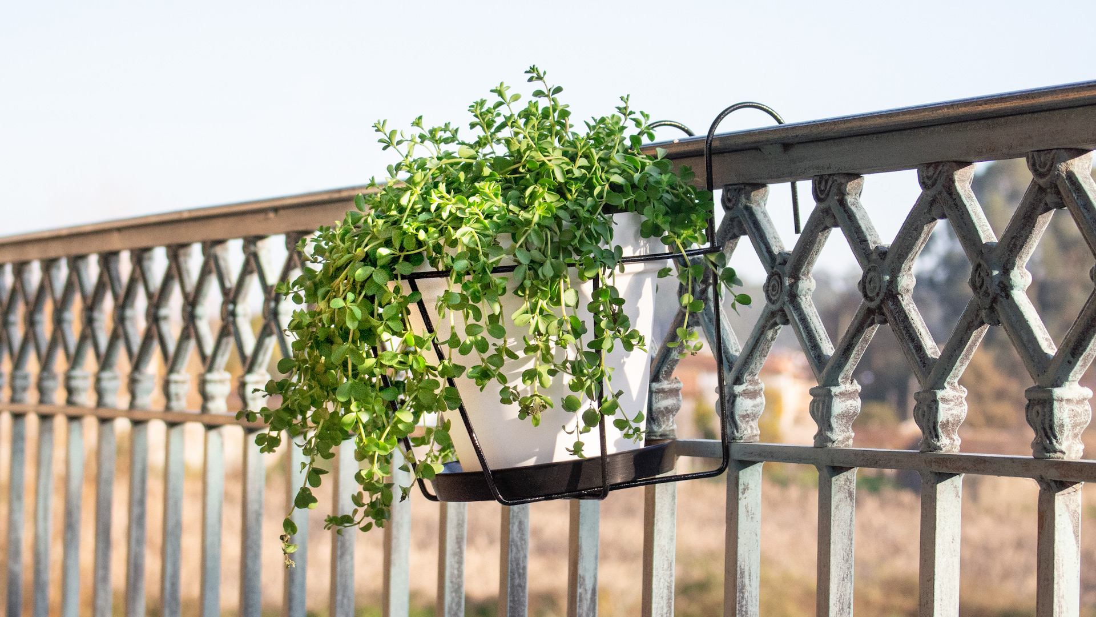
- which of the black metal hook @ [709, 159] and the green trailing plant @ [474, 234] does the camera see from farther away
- The black metal hook
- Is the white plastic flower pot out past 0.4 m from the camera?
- Yes
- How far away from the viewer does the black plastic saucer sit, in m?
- Around 0.794 m
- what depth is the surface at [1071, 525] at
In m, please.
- Around 0.754 m
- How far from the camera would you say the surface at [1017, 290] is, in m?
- Around 0.748 m
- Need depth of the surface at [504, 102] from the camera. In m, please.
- Around 0.802 m
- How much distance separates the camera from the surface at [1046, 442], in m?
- Around 0.745 m
